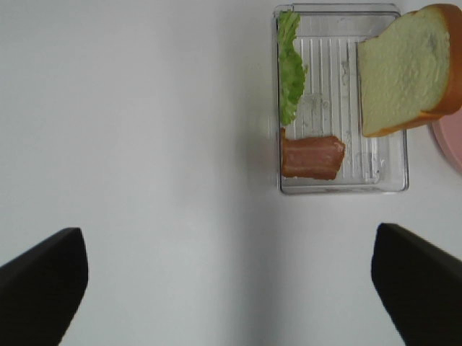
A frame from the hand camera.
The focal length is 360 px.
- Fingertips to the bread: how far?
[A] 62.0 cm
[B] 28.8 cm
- [B] 28.8 cm
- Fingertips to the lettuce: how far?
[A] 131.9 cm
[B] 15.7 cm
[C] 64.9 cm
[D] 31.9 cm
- [D] 31.9 cm
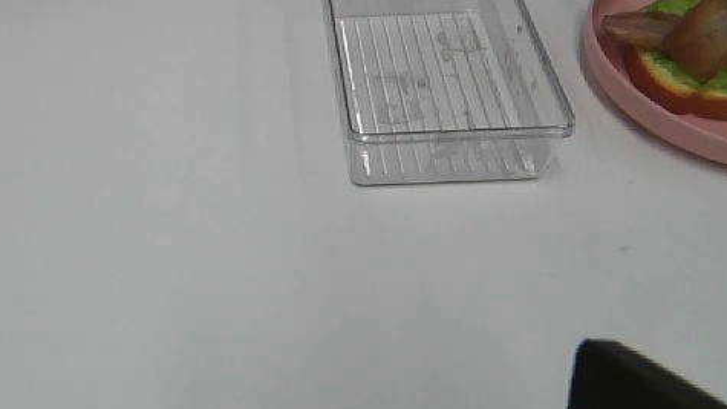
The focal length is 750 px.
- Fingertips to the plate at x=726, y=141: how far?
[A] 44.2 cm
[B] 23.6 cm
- [A] 44.2 cm
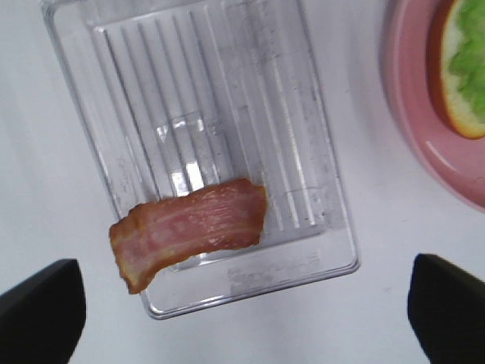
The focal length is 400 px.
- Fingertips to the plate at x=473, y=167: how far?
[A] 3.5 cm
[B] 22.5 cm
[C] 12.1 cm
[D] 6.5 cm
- [B] 22.5 cm
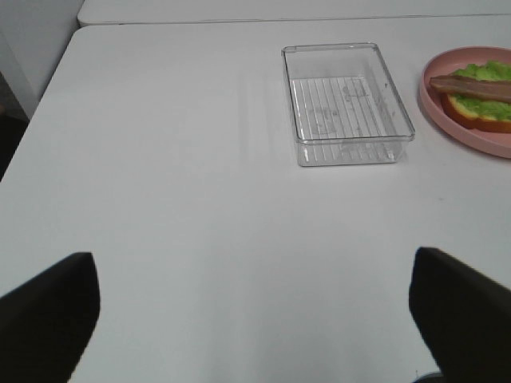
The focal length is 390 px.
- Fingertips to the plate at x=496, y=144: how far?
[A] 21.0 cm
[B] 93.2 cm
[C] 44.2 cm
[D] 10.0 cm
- [C] 44.2 cm
